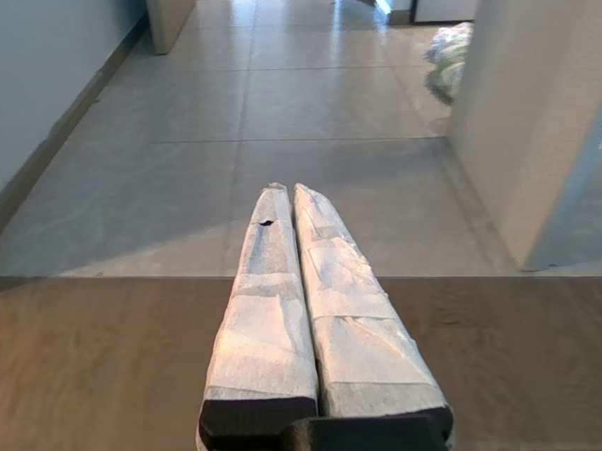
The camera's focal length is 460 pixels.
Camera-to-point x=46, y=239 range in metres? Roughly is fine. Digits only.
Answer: 1.1
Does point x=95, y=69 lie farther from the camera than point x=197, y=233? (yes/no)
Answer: yes
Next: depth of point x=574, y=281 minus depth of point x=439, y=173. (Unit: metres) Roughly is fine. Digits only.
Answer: -0.3
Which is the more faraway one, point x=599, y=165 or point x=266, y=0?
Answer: point x=266, y=0
